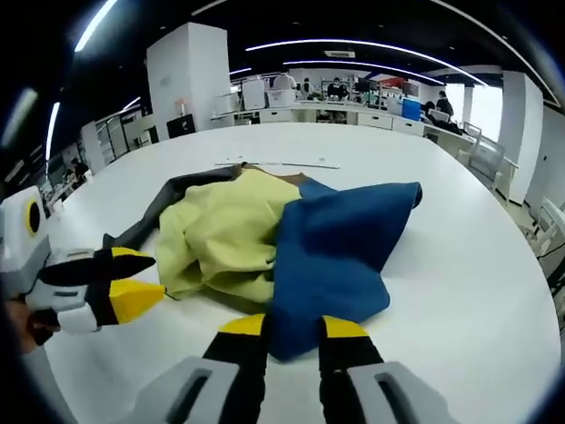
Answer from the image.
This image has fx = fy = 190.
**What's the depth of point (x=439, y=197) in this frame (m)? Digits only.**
0.260

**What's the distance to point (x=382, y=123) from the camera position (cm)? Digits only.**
173.8

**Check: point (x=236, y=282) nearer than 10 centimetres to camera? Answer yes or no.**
no

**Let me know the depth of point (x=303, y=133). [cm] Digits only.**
61.8

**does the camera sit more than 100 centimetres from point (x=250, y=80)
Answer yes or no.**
yes

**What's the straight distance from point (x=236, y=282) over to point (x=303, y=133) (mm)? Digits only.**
590

